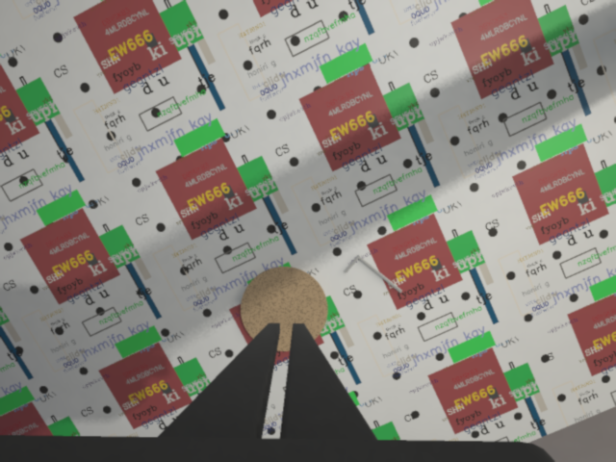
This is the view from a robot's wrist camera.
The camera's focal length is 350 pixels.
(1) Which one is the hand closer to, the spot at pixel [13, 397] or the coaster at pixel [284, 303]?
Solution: Of the spot at pixel [13, 397] and the coaster, the one the claw is nearest to is the coaster.
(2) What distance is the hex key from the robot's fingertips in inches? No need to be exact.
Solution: Straight-line range from the fingertips to the hex key: 8 in.
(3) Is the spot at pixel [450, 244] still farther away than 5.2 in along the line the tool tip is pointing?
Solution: Yes
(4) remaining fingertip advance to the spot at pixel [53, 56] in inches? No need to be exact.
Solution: The along-axis distance from the fingertips to the spot at pixel [53, 56] works out to 7 in.
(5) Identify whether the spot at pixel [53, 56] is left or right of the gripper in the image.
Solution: Relative to the end effector, the spot at pixel [53, 56] falls on the left.
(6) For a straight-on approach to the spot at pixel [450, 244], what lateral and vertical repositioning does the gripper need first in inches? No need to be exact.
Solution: Lining the jaws up with the spot at pixel [450, 244] requires a translation of 6 in right and 0 in up.
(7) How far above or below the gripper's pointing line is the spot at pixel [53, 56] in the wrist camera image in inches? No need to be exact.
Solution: In the gripper's frame, the spot at pixel [53, 56]'s up/down displacement from the approach line is 7 in up.
